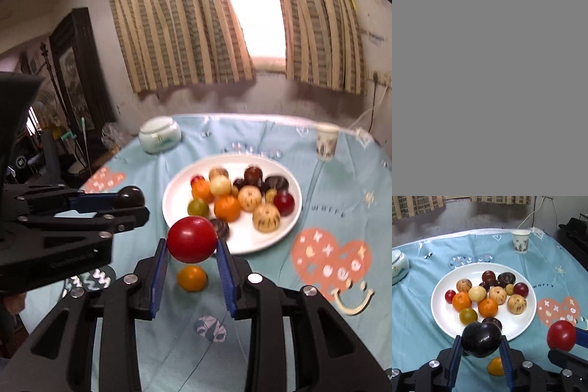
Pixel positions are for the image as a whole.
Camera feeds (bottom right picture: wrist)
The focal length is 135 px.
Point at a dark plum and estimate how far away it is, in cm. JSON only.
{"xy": [481, 340], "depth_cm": 10.3}
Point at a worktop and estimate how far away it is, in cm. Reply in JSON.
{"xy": [397, 332], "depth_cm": 29.2}
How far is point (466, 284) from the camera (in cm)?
33.5
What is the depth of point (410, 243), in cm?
57.8
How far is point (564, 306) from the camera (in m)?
0.33
